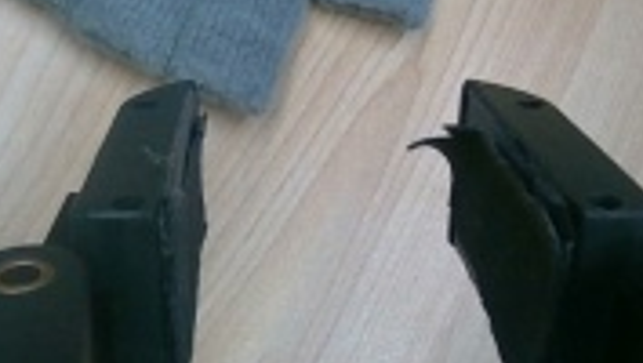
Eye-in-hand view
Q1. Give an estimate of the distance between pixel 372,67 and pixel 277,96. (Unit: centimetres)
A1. I'd say 2.6 centimetres.

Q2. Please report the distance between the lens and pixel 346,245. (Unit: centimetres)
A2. Roughly 18.6 centimetres from the viewpoint.

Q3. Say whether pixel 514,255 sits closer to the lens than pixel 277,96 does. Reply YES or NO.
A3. YES

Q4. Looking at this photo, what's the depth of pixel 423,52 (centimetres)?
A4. I'd say 20.2 centimetres.

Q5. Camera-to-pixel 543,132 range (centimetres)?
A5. Roughly 9.6 centimetres from the viewpoint.

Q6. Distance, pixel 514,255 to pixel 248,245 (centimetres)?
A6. I'd say 9.5 centimetres.

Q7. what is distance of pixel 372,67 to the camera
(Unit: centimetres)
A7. Depth: 19.7 centimetres.

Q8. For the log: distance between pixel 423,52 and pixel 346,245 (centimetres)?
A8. Roughly 5.4 centimetres in a straight line.

